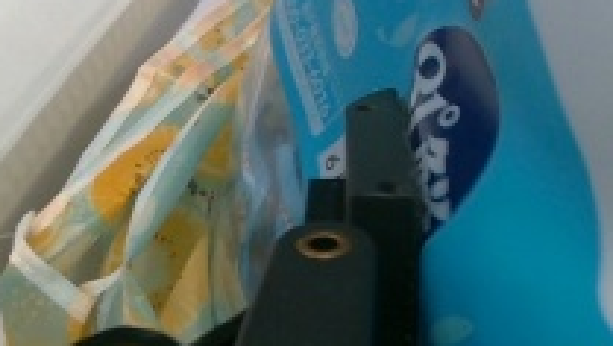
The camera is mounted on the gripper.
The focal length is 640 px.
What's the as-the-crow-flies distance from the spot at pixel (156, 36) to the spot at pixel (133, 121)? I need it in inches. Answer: About 3.1 inches.
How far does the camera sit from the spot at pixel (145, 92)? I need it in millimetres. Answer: About 259 millimetres.
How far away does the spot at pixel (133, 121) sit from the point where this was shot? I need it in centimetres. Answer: About 25.1 centimetres.
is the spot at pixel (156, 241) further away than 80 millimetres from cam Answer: Yes.
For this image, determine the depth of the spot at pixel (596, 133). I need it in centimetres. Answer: About 6.5 centimetres.
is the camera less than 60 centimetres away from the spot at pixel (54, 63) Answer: Yes.
